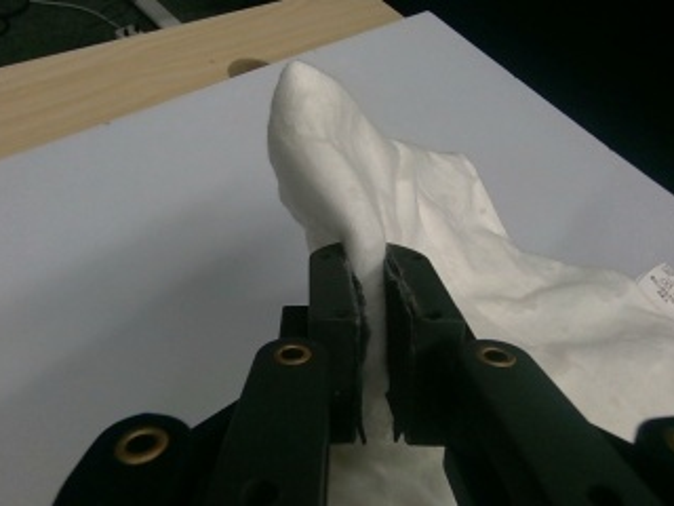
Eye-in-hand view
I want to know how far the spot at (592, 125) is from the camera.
~55.3 cm
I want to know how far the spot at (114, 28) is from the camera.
~134.3 cm
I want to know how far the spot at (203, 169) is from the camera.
~29.0 cm
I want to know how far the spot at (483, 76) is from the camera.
~47.4 cm
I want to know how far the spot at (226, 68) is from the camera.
~38.7 cm
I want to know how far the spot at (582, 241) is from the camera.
~37.5 cm
